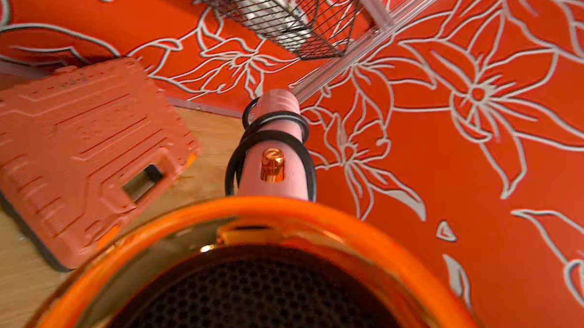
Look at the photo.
Q: The orange tool case: how wide? I need it in millimetres. Answer in JSON.
A: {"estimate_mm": 181}
Q: camera to the orange tool case distance pls
I need it in millimetres. Answer in JSON.
A: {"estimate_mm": 372}
